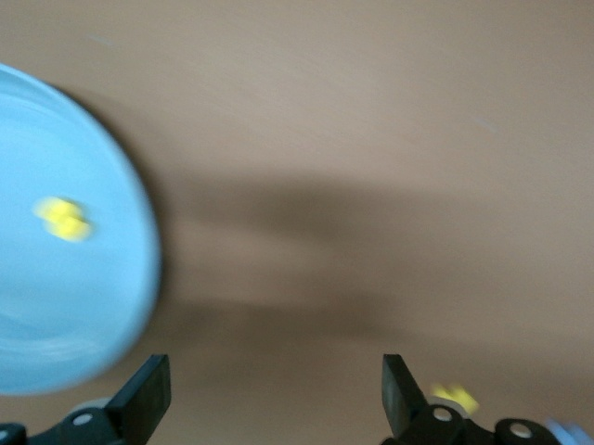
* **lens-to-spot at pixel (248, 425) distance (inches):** 10
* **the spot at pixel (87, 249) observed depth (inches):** 9
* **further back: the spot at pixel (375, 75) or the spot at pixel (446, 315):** spot at pixel (446, 315)
